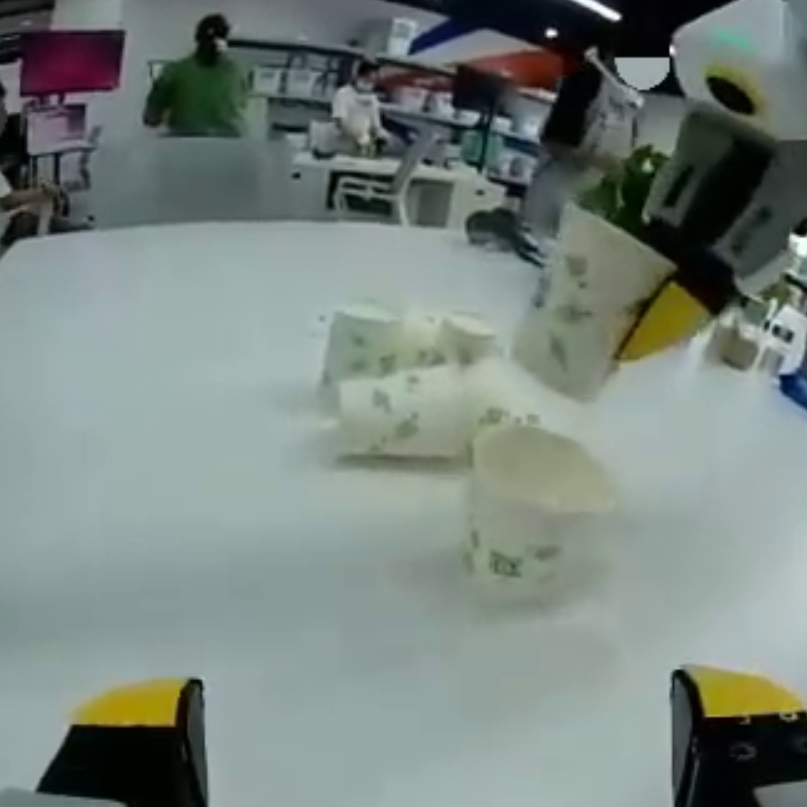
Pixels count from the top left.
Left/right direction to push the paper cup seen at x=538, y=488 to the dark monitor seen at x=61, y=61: left.
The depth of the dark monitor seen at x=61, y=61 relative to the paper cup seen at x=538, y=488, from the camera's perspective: farther.
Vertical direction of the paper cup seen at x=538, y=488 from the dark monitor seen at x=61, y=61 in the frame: down
